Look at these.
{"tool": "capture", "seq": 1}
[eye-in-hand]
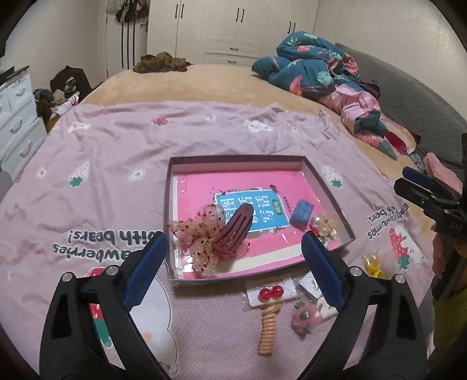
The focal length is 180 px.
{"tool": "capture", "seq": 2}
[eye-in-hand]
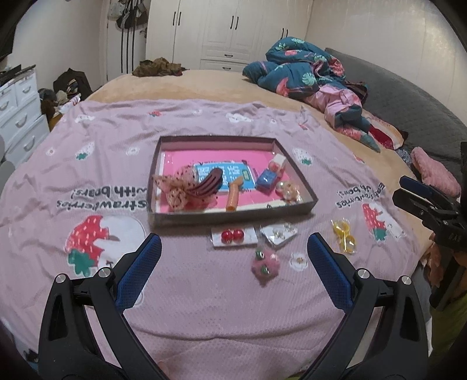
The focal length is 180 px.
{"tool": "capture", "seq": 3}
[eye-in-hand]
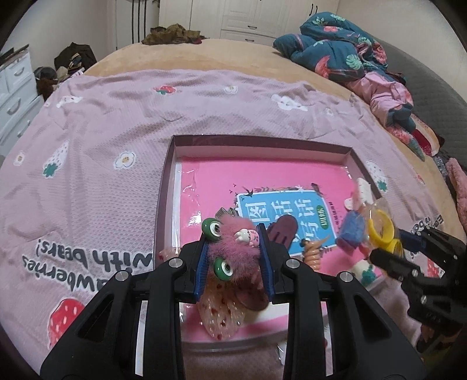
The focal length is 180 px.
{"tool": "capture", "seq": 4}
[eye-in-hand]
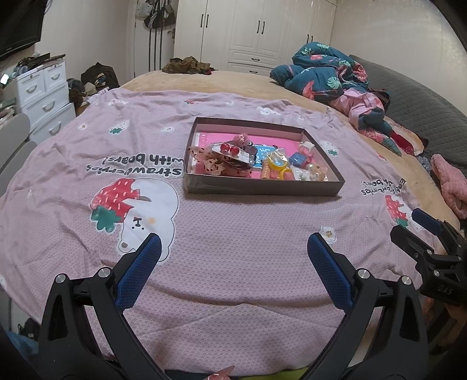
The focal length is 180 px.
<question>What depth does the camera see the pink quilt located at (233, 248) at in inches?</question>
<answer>about 8.6 inches</answer>
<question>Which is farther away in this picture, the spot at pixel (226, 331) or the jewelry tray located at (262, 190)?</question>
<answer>the jewelry tray located at (262, 190)</answer>
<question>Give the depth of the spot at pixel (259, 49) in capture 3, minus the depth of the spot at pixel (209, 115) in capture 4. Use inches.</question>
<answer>19.4 inches</answer>
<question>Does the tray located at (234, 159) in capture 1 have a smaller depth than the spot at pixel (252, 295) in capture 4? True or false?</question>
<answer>false</answer>
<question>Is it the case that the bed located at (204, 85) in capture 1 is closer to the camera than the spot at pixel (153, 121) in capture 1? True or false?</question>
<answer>false</answer>
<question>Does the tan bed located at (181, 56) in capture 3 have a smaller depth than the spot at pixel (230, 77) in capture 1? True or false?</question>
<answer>true</answer>
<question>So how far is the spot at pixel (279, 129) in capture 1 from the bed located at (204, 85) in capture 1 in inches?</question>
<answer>about 21.3 inches</answer>
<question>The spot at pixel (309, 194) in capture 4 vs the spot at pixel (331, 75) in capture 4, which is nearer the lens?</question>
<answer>the spot at pixel (309, 194) in capture 4</answer>
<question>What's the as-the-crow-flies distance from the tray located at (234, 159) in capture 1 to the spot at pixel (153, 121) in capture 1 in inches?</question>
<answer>about 10.6 inches</answer>
